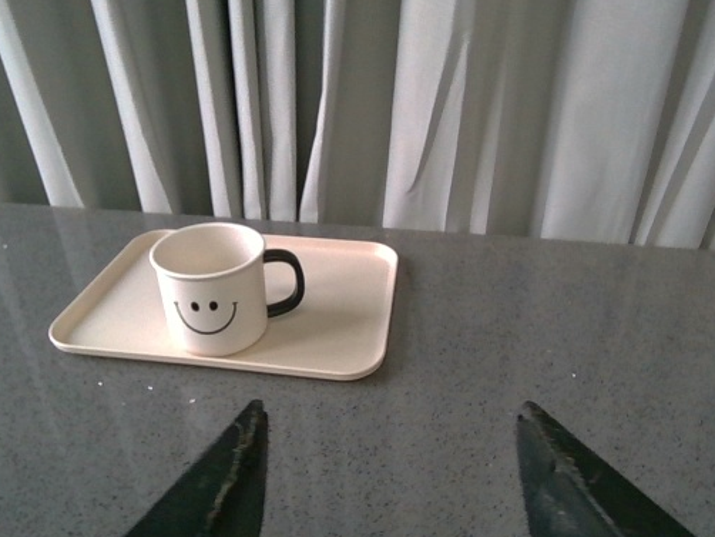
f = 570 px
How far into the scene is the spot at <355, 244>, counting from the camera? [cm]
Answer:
around 64.7 cm
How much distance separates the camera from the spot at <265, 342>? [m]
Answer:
around 0.508 m
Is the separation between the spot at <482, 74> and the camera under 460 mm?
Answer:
no
